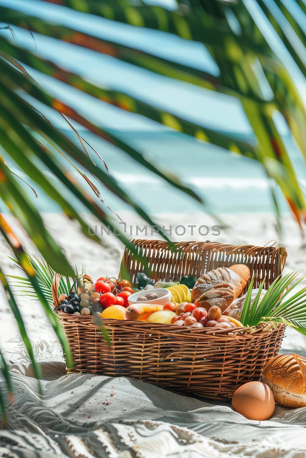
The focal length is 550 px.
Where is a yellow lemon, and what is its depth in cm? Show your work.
Position in the image: (161, 317)
Edges: (146, 319), (175, 315)
Size in the image = √((175 − 146)² + (319 − 315)²) = 29 px
Actual size ≈ 5.0 cm
Depth = focal length × actual size / size in the image = 550 × 5.0 / 29 = 94.8 cm
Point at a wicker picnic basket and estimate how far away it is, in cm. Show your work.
Position in the image: (174, 342)
Edges: (73, 355), (280, 273)
Size in the image = √((280 − 73)² + (355 − 273)²) = 223 px
Actual size ≈ 36.9 cm
Depth = focal length × actual size / size in the image = 550 × 36.9 / 223 = 91.0 cm
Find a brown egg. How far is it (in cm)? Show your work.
Position in the image: (253, 400)
Edges: (233, 394), (274, 407)
Size in the image = √((274 − 233)² + (407 − 394)²) = 43 px
Actual size ≈ 6.8 cm
Depth = focal length × actual size / size in the image = 550 × 6.8 / 43 = 87.0 cm
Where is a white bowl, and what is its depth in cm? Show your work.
Position in the image: (158, 291)
Edges: (127, 298), (170, 295)
Size in the image = √((170 − 127)² + (298 − 295)²) = 43 px
Actual size ≈ 8.5 cm
Depth = focal length × actual size / size in the image = 550 × 8.5 / 43 = 108.7 cm
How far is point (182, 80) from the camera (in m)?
0.406
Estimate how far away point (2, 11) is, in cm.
42.3
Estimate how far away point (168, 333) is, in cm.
86.7
